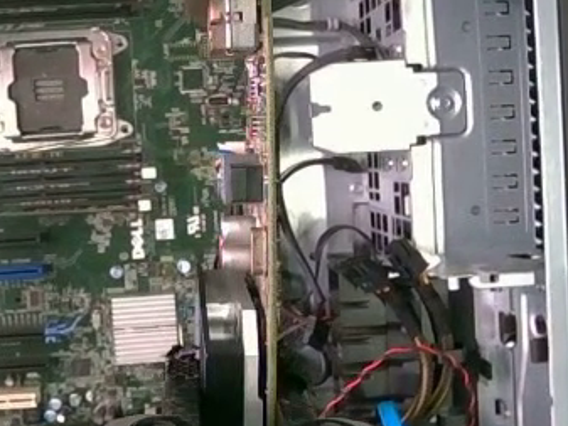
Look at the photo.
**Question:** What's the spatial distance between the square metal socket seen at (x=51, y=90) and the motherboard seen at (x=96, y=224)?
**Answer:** Approximately 3.6 inches

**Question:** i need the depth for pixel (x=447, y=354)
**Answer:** Approximately 14.4 inches

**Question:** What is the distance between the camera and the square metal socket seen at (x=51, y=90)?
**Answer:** Approximately 16.1 inches

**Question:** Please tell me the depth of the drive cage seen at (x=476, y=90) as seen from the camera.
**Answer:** Approximately 14.6 inches

